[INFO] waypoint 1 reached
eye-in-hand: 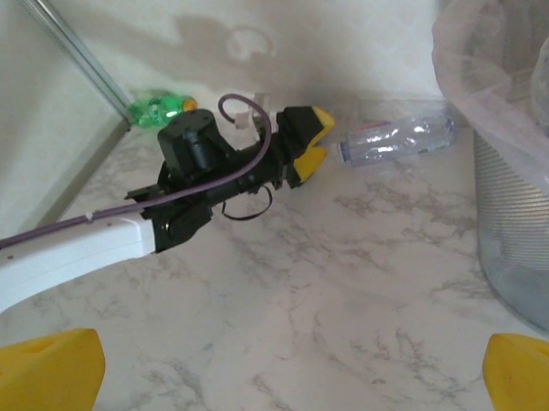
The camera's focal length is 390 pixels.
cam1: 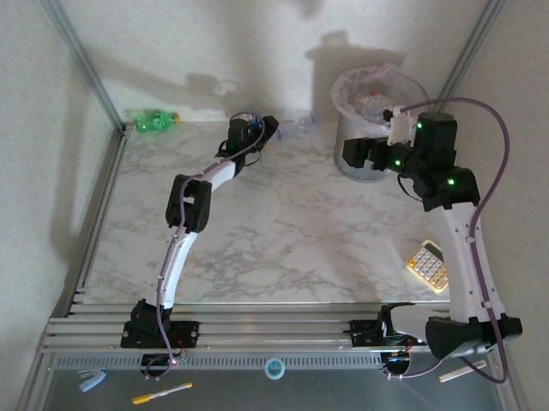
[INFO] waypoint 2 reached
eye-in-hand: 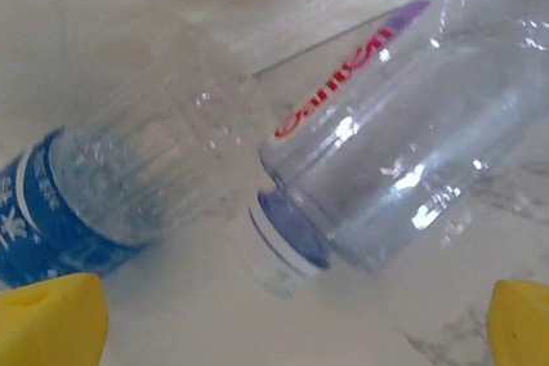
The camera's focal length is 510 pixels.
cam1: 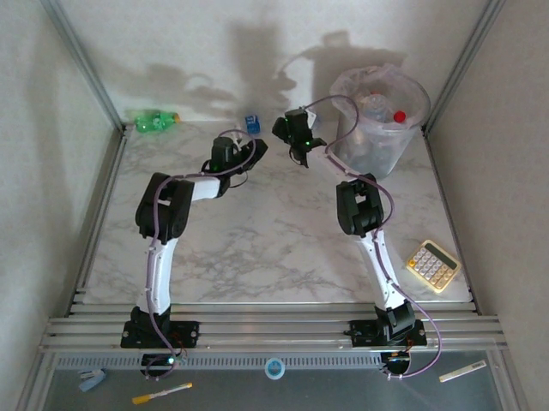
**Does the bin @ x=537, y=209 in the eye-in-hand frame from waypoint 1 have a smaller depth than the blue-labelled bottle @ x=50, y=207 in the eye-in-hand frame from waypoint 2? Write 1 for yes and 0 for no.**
0

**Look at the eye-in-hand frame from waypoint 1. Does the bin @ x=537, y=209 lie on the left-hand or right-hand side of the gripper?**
Right.

